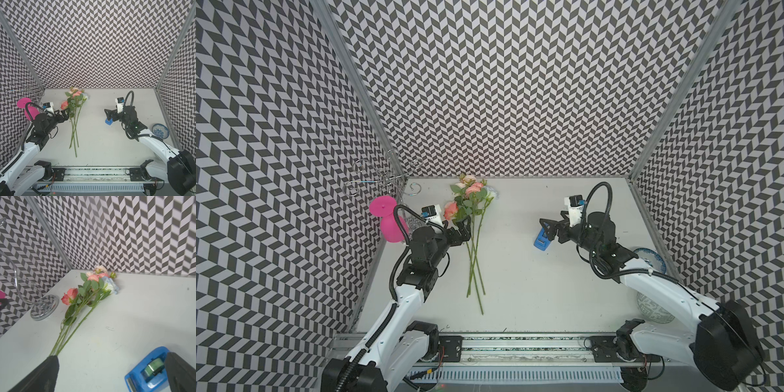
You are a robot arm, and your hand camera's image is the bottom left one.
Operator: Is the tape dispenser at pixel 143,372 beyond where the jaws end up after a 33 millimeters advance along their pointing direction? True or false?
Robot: true
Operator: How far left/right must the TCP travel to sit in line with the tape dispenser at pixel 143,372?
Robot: right: 9 centimeters
